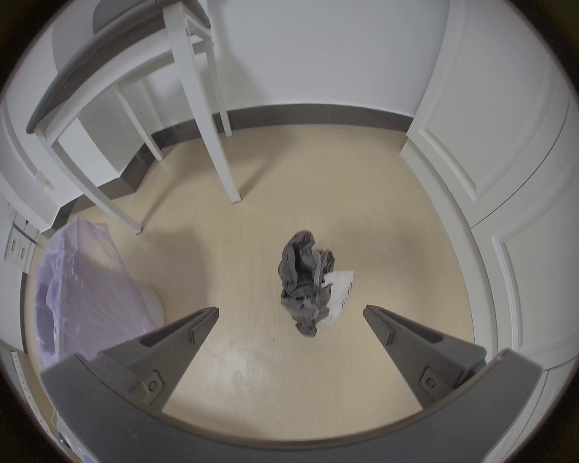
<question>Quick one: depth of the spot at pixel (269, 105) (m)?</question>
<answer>0.509 m.</answer>
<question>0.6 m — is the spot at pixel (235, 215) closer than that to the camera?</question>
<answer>Yes</answer>
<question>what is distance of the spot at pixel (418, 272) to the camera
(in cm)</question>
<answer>About 30.6 cm from the camera.</answer>
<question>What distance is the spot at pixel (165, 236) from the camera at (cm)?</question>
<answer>About 35.7 cm.</answer>
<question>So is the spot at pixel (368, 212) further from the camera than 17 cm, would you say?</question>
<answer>Yes</answer>
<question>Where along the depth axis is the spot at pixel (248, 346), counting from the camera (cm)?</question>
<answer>Maybe 24.8 cm.</answer>
